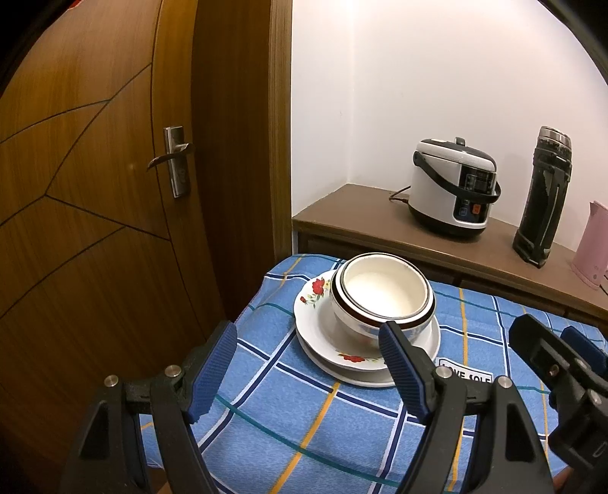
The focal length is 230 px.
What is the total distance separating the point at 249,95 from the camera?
32.4 centimetres

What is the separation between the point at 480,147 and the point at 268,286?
76.5cm

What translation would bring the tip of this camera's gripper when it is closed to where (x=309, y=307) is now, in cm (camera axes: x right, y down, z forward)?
(0.4, 2.4, 16.8)

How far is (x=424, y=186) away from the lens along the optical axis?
43.6 cm

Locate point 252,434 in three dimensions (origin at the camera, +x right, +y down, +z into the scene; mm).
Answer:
(-53, 168, 178)

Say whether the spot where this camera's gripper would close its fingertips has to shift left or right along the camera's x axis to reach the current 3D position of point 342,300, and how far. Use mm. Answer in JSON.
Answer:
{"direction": "right", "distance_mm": 37}

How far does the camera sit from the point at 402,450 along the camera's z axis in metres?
0.158

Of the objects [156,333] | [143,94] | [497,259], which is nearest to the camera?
[143,94]

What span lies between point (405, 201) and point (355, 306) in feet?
1.633

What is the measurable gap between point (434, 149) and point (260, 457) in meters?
0.560

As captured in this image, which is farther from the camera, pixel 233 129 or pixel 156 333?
pixel 156 333

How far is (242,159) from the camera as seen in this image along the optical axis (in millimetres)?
399

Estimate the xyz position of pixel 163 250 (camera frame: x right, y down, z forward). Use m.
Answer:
(-0.311, -0.024, 0.443)

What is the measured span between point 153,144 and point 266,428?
499 mm

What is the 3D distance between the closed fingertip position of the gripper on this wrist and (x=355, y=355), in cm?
14.3

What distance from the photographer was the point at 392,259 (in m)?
0.290

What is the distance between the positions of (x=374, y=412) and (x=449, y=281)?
1.068 feet

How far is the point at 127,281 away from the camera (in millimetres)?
367

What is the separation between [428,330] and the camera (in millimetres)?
291

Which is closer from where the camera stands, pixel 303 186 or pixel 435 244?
pixel 435 244

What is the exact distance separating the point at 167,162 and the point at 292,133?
26.5 centimetres

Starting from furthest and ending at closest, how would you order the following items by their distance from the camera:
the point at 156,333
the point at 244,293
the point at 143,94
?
the point at 244,293, the point at 156,333, the point at 143,94

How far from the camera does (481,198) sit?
372 millimetres

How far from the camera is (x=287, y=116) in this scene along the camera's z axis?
367 mm

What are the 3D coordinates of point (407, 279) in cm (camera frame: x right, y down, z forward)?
(12.9, 2.3, 27.7)

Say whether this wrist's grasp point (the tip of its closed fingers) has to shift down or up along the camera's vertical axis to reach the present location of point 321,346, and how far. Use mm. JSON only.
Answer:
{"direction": "down", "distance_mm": 58}
